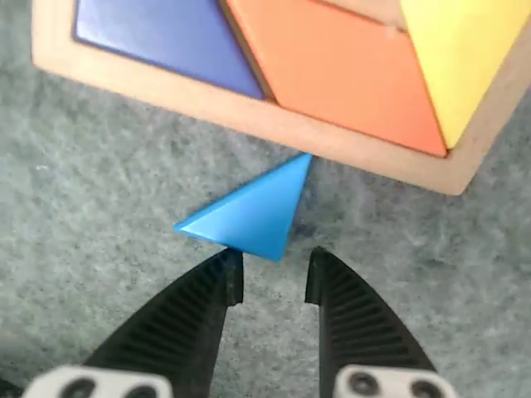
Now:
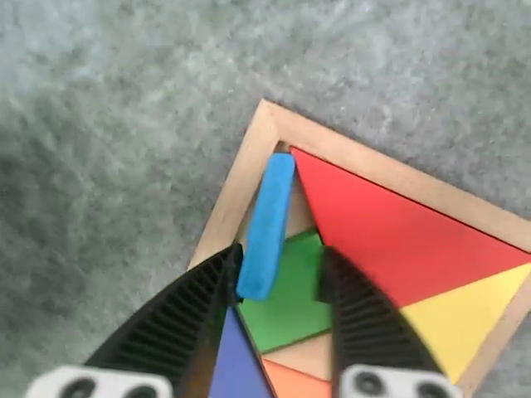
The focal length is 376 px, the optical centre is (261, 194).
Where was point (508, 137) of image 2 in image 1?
out of view
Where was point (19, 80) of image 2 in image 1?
out of view
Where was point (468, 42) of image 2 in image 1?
out of view
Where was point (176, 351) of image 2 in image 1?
on the gripper
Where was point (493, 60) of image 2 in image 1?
out of view
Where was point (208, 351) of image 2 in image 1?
on the gripper
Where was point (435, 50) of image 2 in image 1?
out of view
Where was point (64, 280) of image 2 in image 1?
out of view
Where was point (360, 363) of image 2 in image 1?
on the gripper
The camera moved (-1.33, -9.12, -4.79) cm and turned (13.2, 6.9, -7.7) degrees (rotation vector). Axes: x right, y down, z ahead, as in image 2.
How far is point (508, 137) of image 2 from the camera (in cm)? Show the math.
In image 1: out of view, so can't triangulate
Estimated depth ~ 13.0 cm
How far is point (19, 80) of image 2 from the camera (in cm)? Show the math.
In image 1: out of view, so can't triangulate
Estimated depth ~ 12.1 cm
